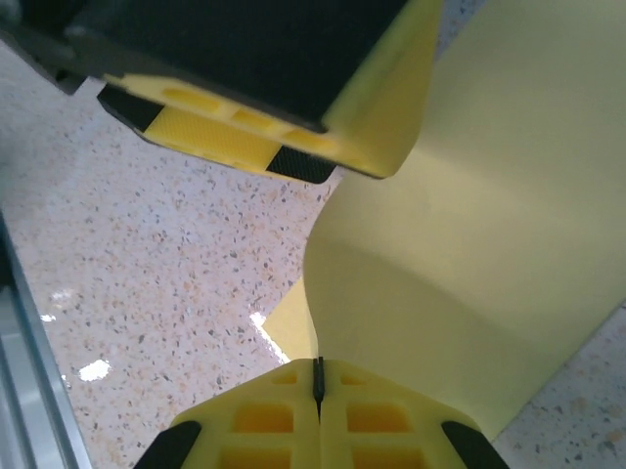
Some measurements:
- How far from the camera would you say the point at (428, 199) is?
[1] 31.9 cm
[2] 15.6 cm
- [2] 15.6 cm
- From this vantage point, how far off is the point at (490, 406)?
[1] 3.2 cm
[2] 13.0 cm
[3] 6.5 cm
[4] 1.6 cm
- [2] 13.0 cm
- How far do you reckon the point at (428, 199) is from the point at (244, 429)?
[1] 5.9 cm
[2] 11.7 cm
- [2] 11.7 cm
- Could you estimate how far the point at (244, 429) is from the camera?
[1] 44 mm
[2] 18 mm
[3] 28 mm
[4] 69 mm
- [4] 69 mm
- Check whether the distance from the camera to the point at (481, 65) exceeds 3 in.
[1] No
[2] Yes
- [2] Yes
